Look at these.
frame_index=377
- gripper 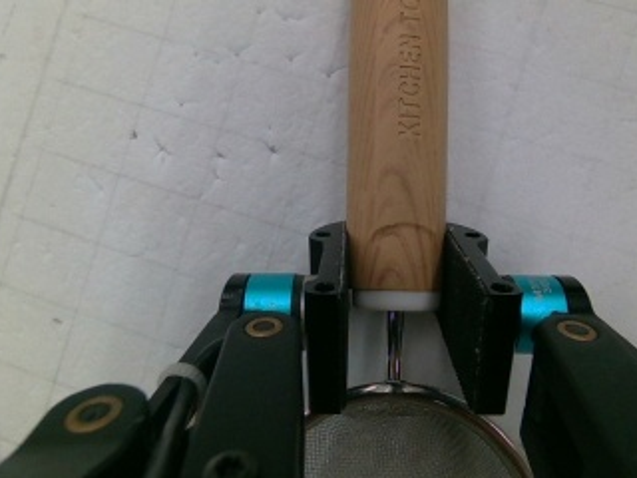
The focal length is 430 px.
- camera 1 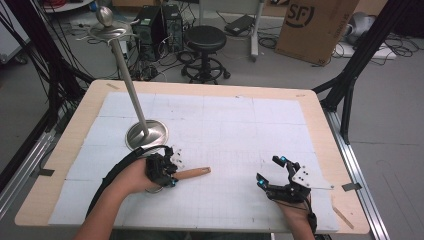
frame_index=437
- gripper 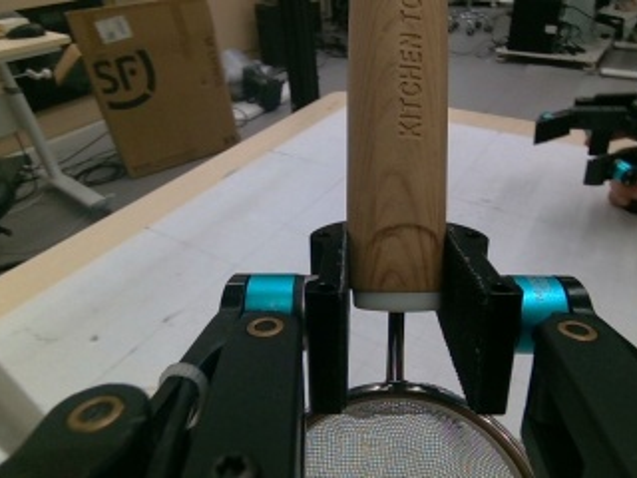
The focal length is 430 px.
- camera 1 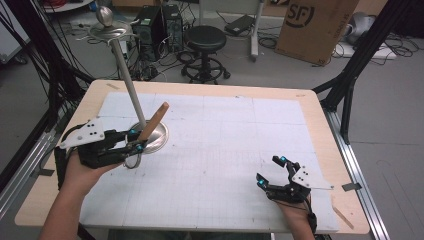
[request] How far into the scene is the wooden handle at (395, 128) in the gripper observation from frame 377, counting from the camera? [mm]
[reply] 80
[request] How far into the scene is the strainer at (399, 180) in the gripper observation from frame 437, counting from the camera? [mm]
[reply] 80
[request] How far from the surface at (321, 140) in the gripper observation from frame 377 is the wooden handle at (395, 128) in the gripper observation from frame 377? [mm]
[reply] 35
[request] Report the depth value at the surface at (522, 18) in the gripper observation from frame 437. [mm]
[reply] 2788
